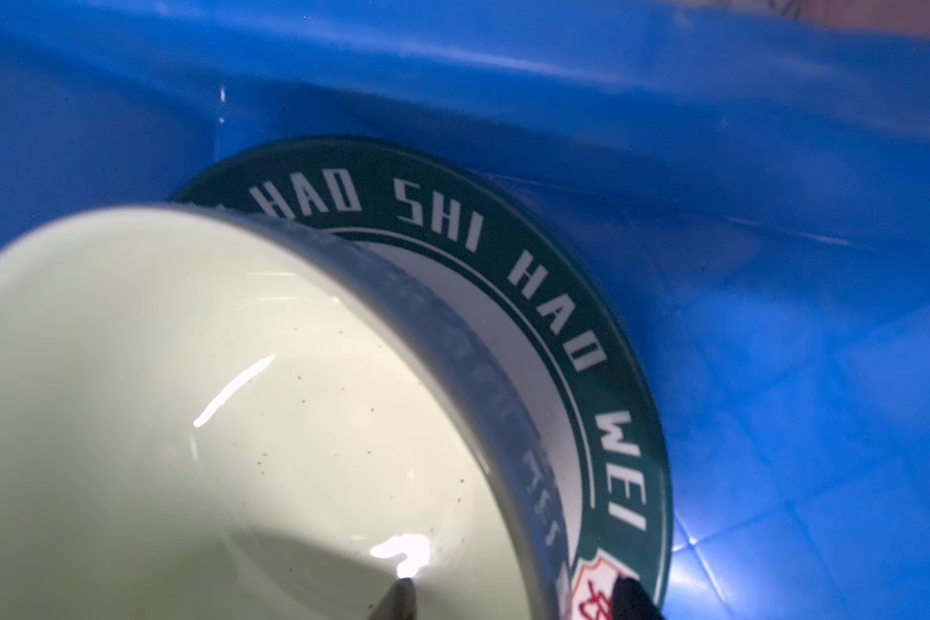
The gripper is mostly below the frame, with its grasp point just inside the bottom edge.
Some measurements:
The arm's lateral step to align the jaws with the green lettered plate seen at (567, 313) is 1.5cm right.
In the tool frame, the up-or-down offset from the tool line to the green lettered plate seen at (567, 313) is 3.9cm up.
Projected onto the approach axis, the distance from the fingertips to the green lettered plate seen at (567, 313) comes to 5.1cm.
